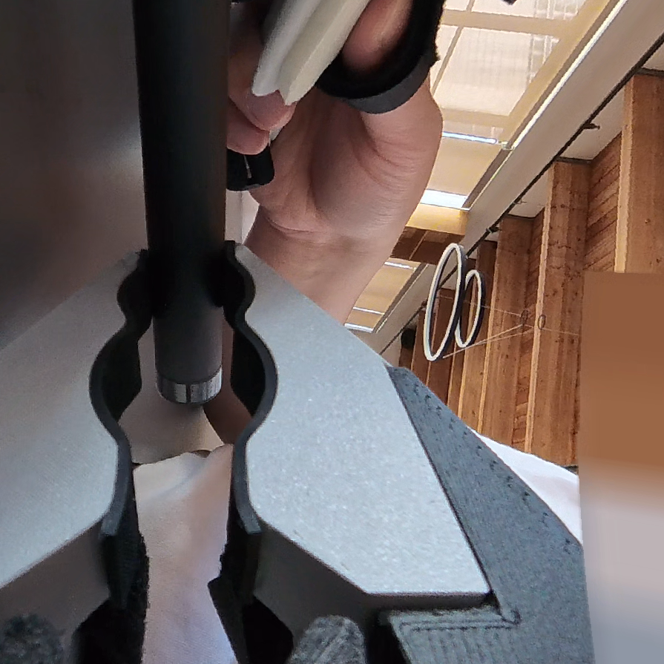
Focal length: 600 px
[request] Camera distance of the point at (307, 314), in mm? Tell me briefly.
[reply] From where the picture was taken, the point at (307, 314) is about 109 millimeters away.
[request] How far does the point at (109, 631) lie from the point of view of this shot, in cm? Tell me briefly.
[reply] The point at (109, 631) sits 17.5 centimeters from the camera.
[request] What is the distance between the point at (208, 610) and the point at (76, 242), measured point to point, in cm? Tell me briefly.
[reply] Taking depth into account, the point at (208, 610) and the point at (76, 242) are 16.7 centimeters apart.
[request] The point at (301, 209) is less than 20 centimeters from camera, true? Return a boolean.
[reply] False
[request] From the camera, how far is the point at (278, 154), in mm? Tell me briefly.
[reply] The point at (278, 154) appears at a camera distance of 227 millimeters.
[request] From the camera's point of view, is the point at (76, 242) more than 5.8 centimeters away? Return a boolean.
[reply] True
